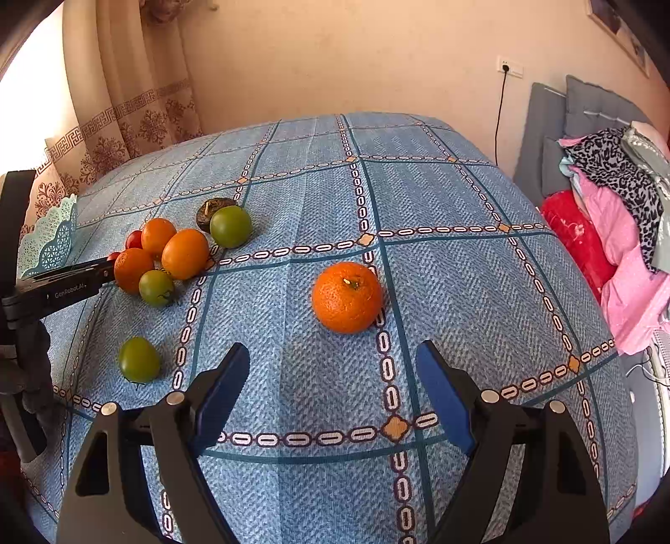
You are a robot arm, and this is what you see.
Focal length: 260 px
1. If you stuck a marker halfway between the single green tomato @ [139, 360] and the lone orange mandarin @ [346, 297], which side of the marker would the lone orange mandarin @ [346, 297] be on, left or right?
Right
2. Which way, left or right, should the single green tomato @ [139, 360] be pushed, as seen from the camera, to bring it to the middle of the picture?
Right
3. If you stood opposite the camera facing the lens, which side is the blue checked cloth @ [461, 293] on, left or right?
Left
